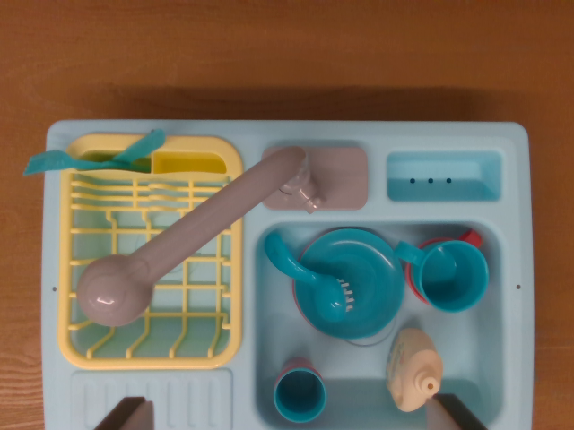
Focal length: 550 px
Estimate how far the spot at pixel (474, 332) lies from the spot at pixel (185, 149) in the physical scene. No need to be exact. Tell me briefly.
approx 30 centimeters
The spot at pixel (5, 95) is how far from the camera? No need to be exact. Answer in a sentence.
It's about 55 centimeters away.
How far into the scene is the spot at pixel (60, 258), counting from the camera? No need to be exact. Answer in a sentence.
That's 43 centimeters.
